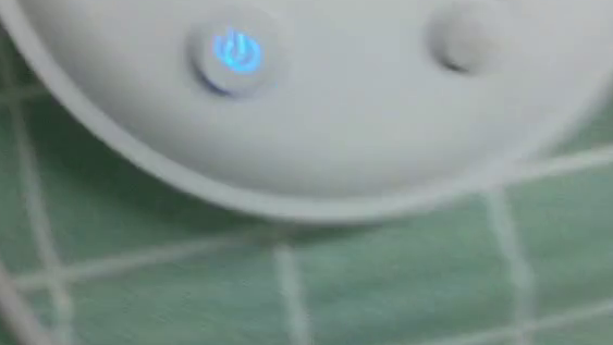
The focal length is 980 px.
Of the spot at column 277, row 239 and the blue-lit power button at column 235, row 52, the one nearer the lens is the blue-lit power button at column 235, row 52.
